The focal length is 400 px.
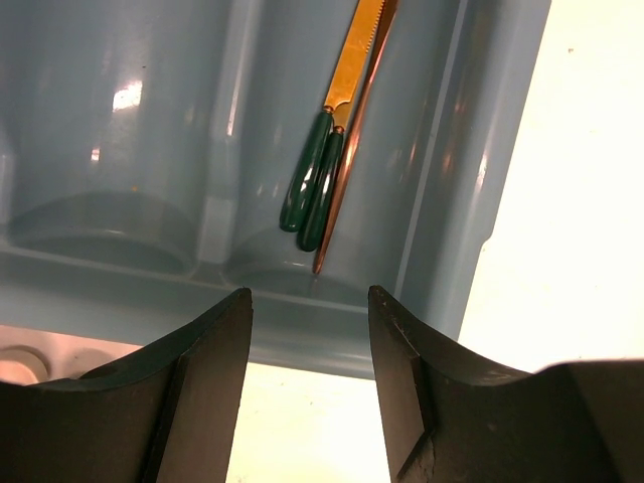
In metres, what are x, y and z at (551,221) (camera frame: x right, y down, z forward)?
(0.172, -0.017, 0.297)

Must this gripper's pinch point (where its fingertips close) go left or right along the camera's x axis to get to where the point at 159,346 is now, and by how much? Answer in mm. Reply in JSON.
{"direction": "left", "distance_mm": 32}

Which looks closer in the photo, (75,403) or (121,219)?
(75,403)

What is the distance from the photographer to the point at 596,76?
11.17 inches

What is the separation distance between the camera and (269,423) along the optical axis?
0.301 m

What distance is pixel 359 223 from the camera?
0.904 feet

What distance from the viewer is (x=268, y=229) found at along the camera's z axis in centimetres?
27.0

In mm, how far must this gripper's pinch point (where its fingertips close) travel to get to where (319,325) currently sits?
67

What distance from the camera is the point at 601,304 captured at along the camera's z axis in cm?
31.1

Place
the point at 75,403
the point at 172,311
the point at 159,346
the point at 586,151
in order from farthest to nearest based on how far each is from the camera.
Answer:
the point at 586,151, the point at 172,311, the point at 159,346, the point at 75,403

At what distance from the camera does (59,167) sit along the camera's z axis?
0.779ft

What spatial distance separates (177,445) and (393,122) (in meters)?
0.238

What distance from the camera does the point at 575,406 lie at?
0.032 meters

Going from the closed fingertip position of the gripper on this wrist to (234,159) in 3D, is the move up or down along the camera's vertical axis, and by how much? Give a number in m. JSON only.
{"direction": "up", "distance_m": 0.063}

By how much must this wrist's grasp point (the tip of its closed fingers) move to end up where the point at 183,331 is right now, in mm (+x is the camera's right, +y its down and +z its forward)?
(-30, 3, -49)

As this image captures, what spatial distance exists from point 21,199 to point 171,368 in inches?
8.09

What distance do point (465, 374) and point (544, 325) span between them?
288 millimetres

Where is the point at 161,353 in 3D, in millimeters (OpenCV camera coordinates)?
(-35, 24, 86)

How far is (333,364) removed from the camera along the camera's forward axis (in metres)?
0.202

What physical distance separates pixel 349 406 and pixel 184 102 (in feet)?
0.811

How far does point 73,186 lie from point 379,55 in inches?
8.34

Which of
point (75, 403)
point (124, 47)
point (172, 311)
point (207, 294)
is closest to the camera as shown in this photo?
point (75, 403)

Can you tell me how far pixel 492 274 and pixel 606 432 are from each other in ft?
0.951

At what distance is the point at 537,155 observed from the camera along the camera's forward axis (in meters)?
0.289

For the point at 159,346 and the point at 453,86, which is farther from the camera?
the point at 453,86

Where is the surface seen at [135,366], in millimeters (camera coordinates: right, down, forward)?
(-37, 24, 77)
